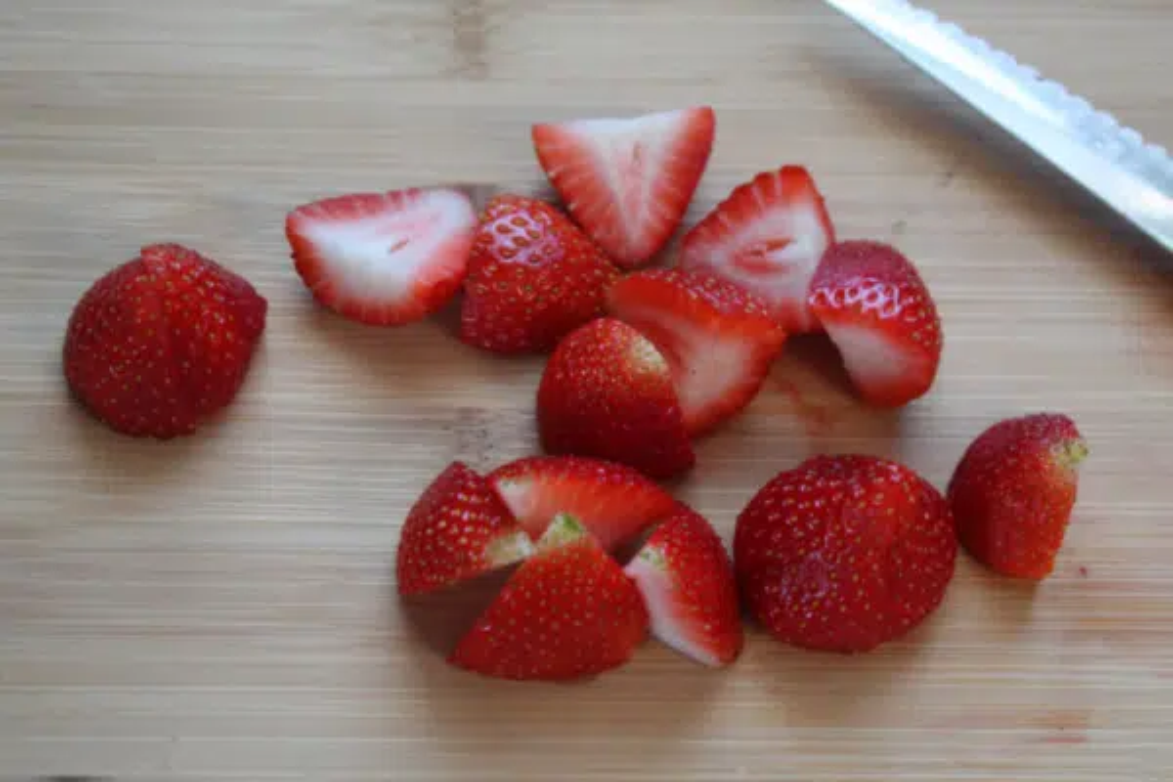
How wide is the strawberry at 845,552, so I know how far to open the claw?
A. 37 millimetres B. 23 millimetres
A. 37 millimetres
Estimate the actual length of the strawberry slice at 558,614. Use millimetres.
30 millimetres
Ignore everything else; how wide is the strawberry slice at 558,614?
A. 104 millimetres B. 47 millimetres C. 22 millimetres D. 10 millimetres
C. 22 millimetres
depth from camera for the strawberry slice at 558,614
A. 155 millimetres B. 74 millimetres C. 324 millimetres
C. 324 millimetres
